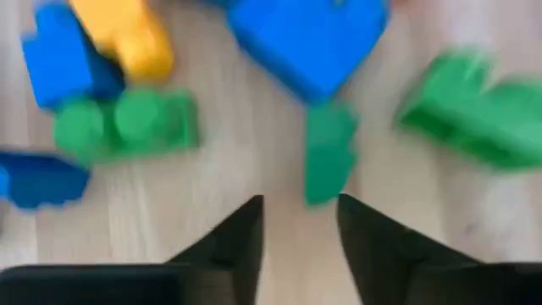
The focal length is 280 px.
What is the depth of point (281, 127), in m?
0.162
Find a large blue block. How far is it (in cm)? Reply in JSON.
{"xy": [42, 180], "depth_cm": 14.0}
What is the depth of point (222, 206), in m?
0.161
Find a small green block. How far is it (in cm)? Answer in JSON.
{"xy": [144, 125], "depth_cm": 13.2}
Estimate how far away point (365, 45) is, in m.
0.129
